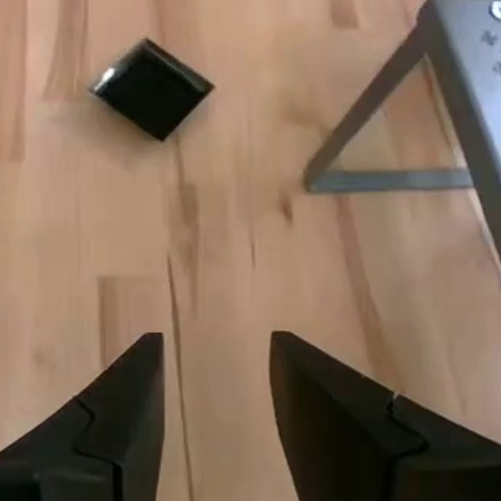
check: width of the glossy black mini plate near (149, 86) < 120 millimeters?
Yes
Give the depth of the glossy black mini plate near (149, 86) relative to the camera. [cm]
Approximately 34.5 centimeters
